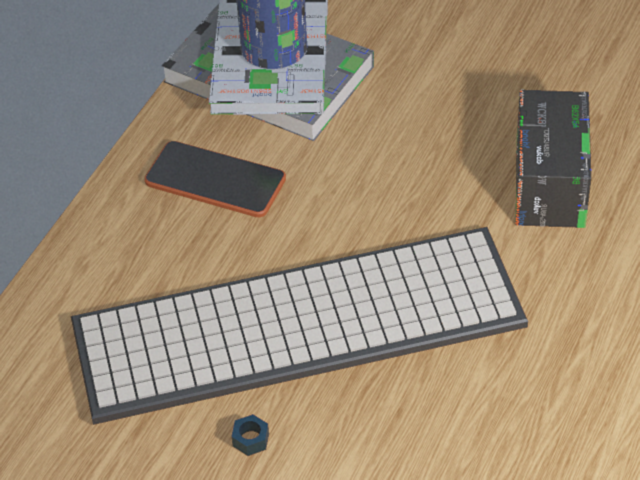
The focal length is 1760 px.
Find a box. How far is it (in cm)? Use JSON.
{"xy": [553, 159], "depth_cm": 178.6}
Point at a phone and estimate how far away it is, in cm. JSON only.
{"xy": [215, 178], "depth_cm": 187.8}
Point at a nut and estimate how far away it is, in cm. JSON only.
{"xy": [246, 427], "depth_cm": 166.2}
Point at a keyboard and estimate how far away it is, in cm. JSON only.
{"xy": [294, 324], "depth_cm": 173.1}
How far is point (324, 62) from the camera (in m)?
1.943
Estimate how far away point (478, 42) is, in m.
2.018
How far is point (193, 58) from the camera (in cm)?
197.8
